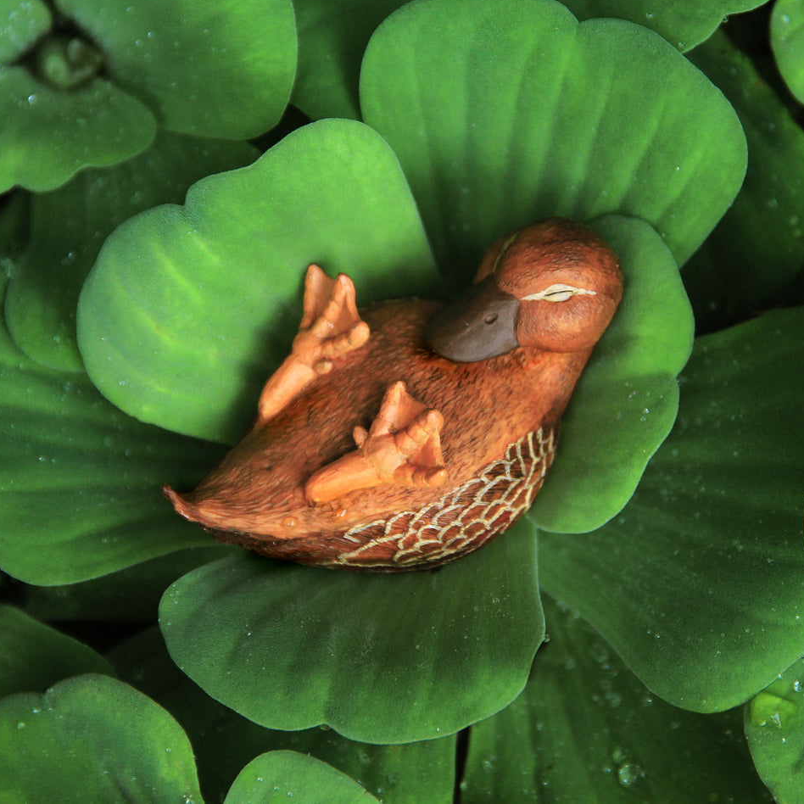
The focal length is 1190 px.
Is the breadth of the duck figurine at (x=415, y=413) smaller than 10 centimeters? True or false?
Answer:
true
